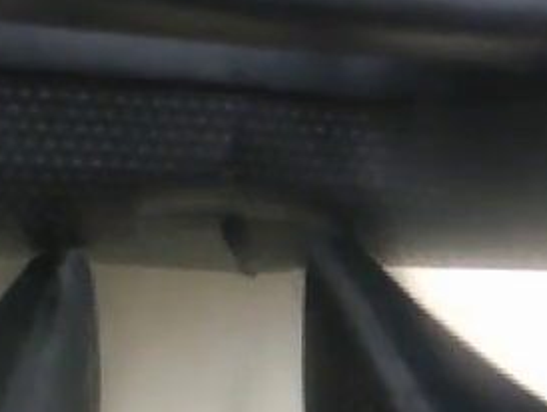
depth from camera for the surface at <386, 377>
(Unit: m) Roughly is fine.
0.09
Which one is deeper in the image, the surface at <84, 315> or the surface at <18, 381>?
surface at <84, 315>
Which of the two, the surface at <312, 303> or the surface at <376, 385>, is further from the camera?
surface at <312, 303>
